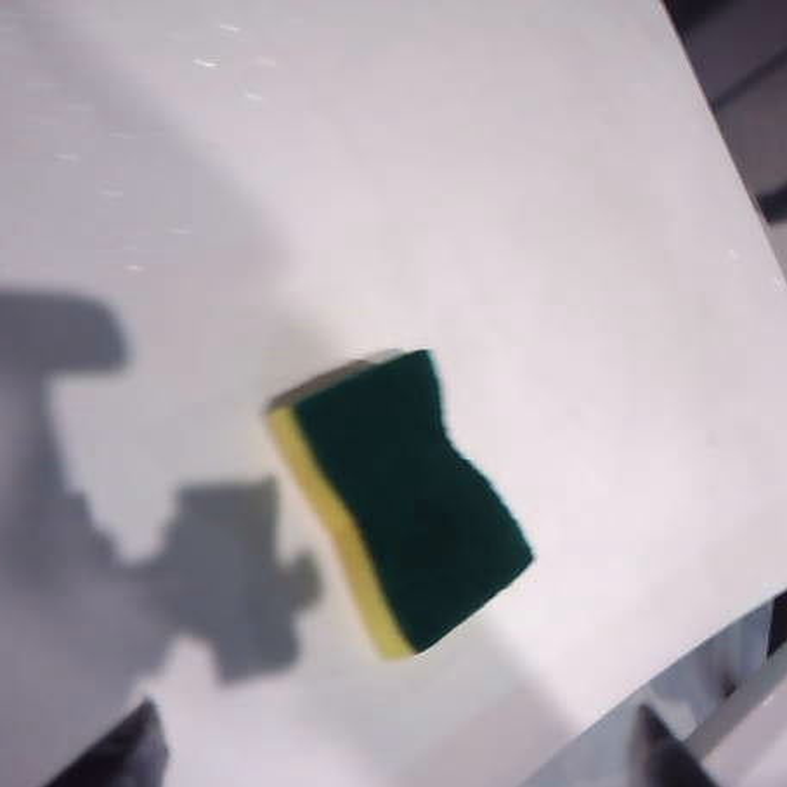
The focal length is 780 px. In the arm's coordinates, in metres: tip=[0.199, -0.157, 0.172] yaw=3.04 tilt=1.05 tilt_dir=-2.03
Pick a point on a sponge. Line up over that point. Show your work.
Sponge: pixel (401, 500)
Going straight down, the gripper lands at: (106, 759)
Offset right in the image ≈ 0.081 m
Offset up in the image ≈ 0.092 m
Image right, in the arm's axes = (cos(yaw), sin(yaw)) = (cos(3.04), sin(3.04)) = (-0.995, 0.101)
Image up, in the arm's axes = (-sin(yaw), cos(yaw)) = (-0.101, -0.995)
Move = offset right × image right + offset up × image up = 0.081 × (-0.995, 0.101) + 0.092 × (-0.101, -0.995) = (-0.090, -0.083) m
Target = tip + move = (0.199, -0.157) + (-0.090, -0.083) = (0.109, -0.240) m
Length of the move = √((-0.090)² + (-0.083)²) = 0.122 m
Lined up before moving (within 0.02 m)? 0.122 ≥ 0.02, so no
